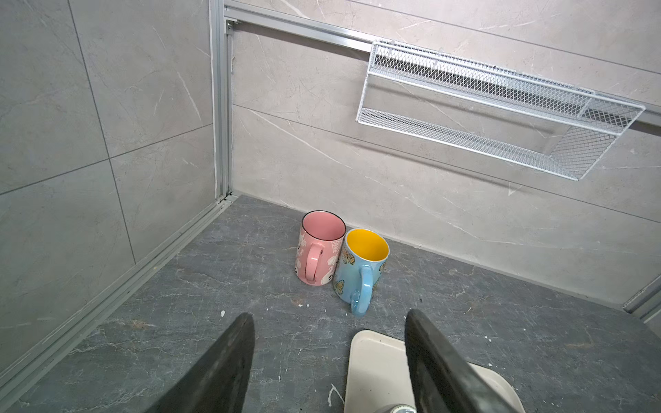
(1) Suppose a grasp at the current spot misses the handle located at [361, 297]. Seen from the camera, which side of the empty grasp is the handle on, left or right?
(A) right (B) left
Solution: A
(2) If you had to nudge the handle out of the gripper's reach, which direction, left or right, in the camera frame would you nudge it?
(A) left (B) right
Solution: B
